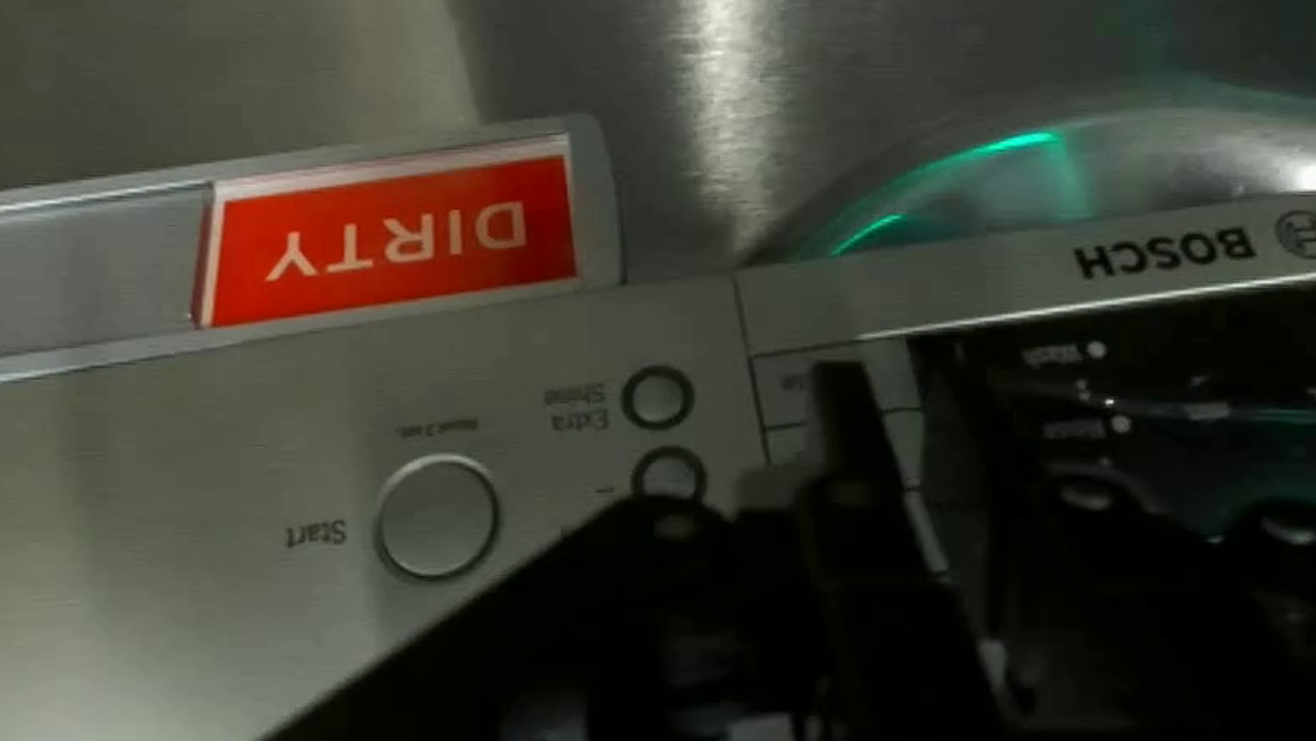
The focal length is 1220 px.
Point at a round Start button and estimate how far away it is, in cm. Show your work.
Pixel: (441, 518)
Endpoints: (436, 457), (436, 580)
Span in pixels = 580 - 457 = 123 px
Actual span ≈ 2.2 cm
Distance = focal length × actual span / span in pixels = 1220 × 2.2 / 123 = 21.8 cm
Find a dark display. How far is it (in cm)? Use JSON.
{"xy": [1233, 385], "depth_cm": 22.1}
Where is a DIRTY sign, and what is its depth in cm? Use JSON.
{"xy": [393, 237], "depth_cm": 25.8}
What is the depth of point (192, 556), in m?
0.21
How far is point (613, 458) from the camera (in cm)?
21.7
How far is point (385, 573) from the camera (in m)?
0.21
